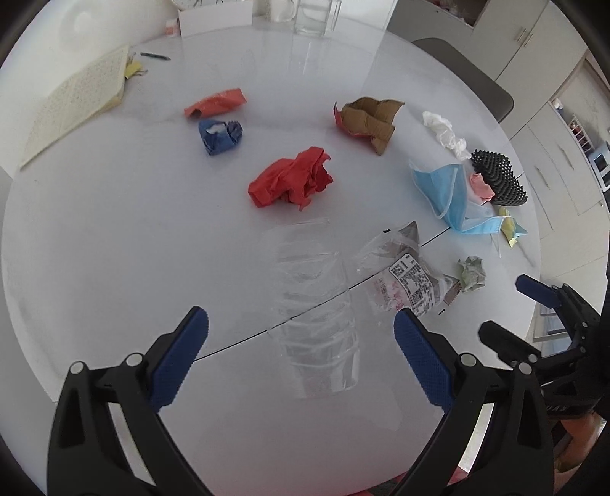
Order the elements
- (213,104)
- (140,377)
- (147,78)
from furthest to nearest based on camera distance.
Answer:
(147,78) > (213,104) > (140,377)

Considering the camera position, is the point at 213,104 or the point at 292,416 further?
the point at 213,104

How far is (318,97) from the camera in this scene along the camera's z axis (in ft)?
0.984

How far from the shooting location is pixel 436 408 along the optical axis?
0.182 m

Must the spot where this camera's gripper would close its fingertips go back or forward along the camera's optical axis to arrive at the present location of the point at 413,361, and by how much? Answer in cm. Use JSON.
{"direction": "back", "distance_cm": 4.5}

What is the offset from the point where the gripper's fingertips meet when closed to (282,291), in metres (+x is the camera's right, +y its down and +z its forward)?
(-0.016, 0.002, 0.073)

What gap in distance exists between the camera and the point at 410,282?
0.170 metres

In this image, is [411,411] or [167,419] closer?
[167,419]

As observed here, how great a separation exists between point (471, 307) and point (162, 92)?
54.6 centimetres

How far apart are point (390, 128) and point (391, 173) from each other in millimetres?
68

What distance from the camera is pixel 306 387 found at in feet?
0.586

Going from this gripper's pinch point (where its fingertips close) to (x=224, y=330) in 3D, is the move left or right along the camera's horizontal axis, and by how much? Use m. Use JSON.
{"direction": "left", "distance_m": 0.065}

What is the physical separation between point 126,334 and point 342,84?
456mm

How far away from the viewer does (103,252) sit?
0.184 m

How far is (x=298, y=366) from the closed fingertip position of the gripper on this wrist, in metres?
0.084

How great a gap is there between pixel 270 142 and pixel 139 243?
185mm

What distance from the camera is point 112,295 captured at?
174 mm

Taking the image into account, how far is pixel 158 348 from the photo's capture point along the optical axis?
0.236 feet

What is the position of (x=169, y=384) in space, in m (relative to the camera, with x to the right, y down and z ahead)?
(-0.048, 0.049, 0.066)

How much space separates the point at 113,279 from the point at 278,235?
177mm

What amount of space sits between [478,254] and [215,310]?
324 mm

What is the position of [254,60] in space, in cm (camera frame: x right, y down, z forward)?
(-8.5, -34.6, 32.2)

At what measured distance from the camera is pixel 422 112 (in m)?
0.339

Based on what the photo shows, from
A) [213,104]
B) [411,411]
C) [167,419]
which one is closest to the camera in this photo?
[167,419]

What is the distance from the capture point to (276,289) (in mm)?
203

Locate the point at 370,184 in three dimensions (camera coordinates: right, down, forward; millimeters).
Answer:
(80, -75, 256)

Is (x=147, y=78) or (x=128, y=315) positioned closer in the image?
(x=128, y=315)
